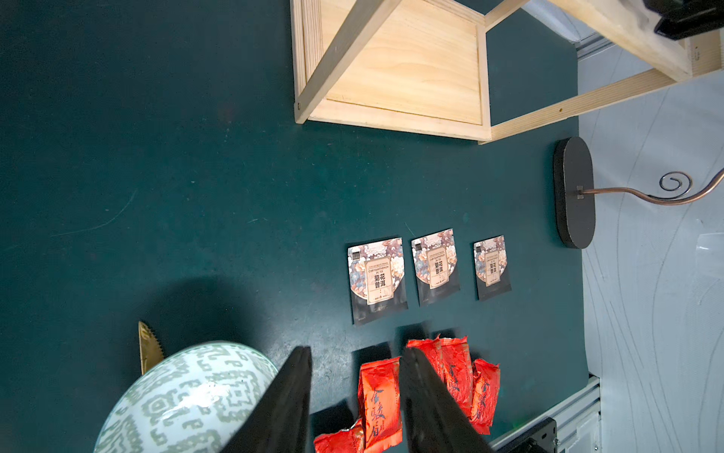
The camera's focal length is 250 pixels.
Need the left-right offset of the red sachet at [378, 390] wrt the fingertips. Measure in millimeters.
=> The lateral move that lines the hand up with the red sachet at [378, 390] is 23 millimeters to the right.
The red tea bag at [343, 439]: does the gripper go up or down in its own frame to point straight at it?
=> For pointing at the red tea bag at [343, 439], the required vertical shift in the tool frame is down.
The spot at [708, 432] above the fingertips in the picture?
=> Nope.
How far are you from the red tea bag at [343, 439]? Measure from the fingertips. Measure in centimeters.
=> The red tea bag at [343, 439] lies roughly 23.6 centimeters from the fingertips.
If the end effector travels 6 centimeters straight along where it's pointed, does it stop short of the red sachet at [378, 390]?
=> yep
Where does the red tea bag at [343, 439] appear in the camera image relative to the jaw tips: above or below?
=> In the camera image, the red tea bag at [343, 439] is below the jaw tips.
